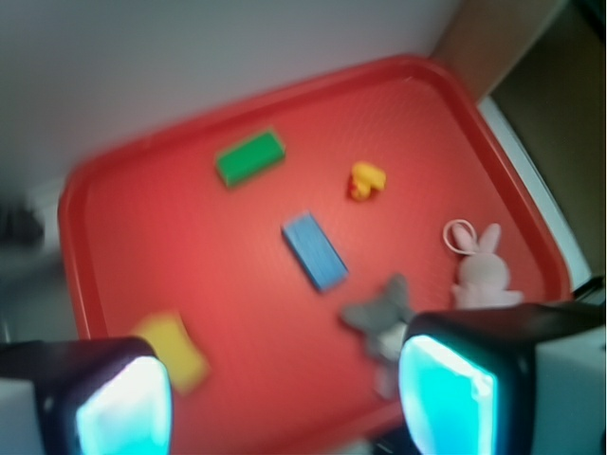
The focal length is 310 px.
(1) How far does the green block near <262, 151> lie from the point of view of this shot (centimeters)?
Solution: 31.1 centimeters
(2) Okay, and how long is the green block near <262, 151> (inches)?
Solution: 2.6 inches
